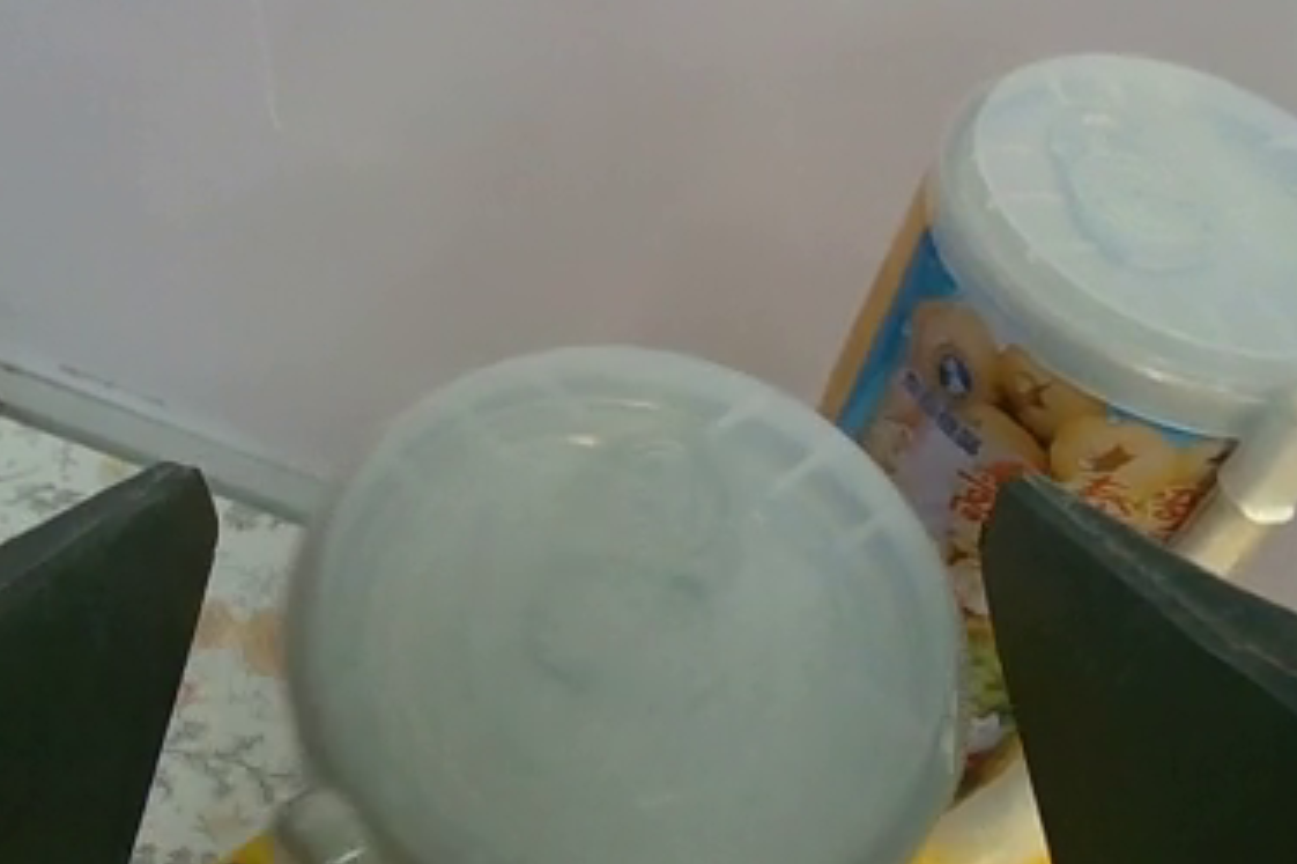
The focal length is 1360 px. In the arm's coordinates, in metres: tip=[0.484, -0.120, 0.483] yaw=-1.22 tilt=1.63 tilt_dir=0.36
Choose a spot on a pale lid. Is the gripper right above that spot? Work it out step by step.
Pale lid: at (625, 629)
Going straight down, the gripper lands at: (579, 503)
Error right in the image ≈ 0.003 m
Error up in the image ≈ -0.024 m
Image right, in the arm's axes = (cos(yaw), sin(yaw)) = (cos(-1.22), sin(-1.22)) = (0.344, -0.939)
Image up, in the arm's axes = (-sin(yaw), cos(yaw)) = (0.939, 0.344)
Move = error right · image right + error up · image up = 0.003 · (0.344, -0.939) + (-0.024) · (0.939, 0.344) = (-0.022, -0.011) m
New position = tip + move = (0.484, -0.120) + (-0.022, -0.011) = (0.462, -0.131) m
Length of the move = √((-0.022)² + (-0.011)²) = 0.025 m
Lined up (within 0.02 m)? 0.025 ≥ 0.02, so no
